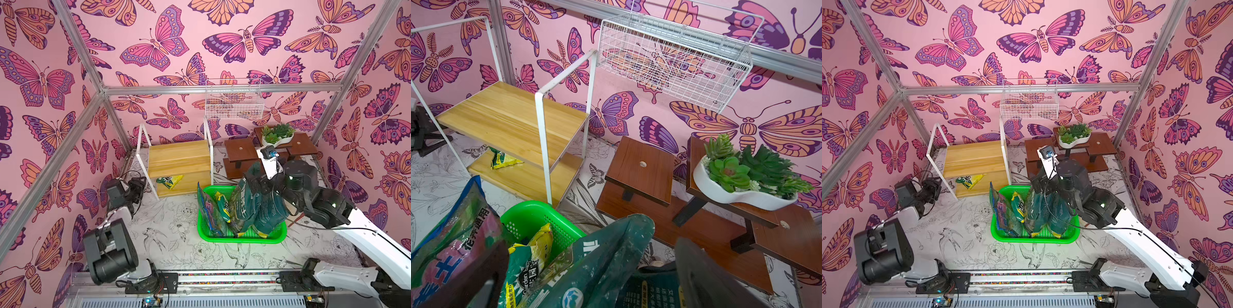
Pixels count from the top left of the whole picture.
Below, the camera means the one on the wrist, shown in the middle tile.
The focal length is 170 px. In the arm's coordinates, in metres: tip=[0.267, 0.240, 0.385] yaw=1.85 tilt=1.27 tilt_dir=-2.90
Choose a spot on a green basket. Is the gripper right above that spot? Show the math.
Green basket: at (534, 210)
Going straight down, the gripper lands at: (580, 287)
Error right in the picture: about -0.100 m
Error up in the picture: about 0.163 m
Picture right, in the arm's axes = (cos(yaw), sin(yaw)) = (cos(1.85), sin(1.85)) = (-0.276, 0.961)
Picture up, in the arm's axes = (-sin(yaw), cos(yaw)) = (-0.961, -0.276)
Move = error right * picture right + error up * picture up = -0.100 * (-0.276, 0.961) + 0.163 * (-0.961, -0.276) = (-0.129, -0.141) m
New position = tip + move = (0.267, 0.240) + (-0.129, -0.141) = (0.138, 0.099) m
Distance to move = sqrt((-0.129)^2 + (-0.141)^2) = 0.191 m
Lined up (within 0.02 m)? 0.191 >= 0.02, so no
